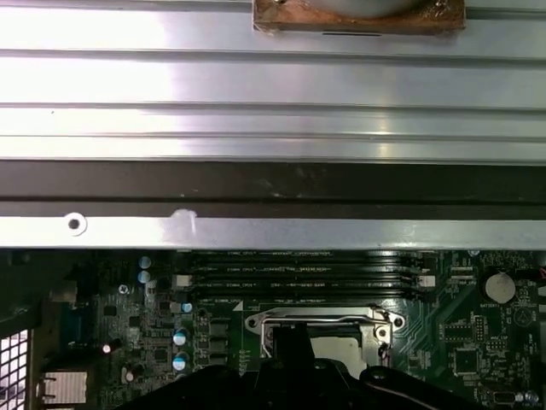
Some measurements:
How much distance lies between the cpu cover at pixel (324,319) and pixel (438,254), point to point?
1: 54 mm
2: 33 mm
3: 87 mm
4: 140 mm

3: 87 mm

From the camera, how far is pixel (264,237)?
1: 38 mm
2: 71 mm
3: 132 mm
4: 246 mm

2: 71 mm

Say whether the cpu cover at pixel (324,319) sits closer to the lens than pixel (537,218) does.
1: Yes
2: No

2: No

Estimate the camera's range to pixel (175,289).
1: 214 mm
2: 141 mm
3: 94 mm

1: 214 mm

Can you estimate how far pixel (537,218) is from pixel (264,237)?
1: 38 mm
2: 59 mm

2: 59 mm

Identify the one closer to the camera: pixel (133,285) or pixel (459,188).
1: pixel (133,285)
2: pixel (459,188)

2: pixel (459,188)

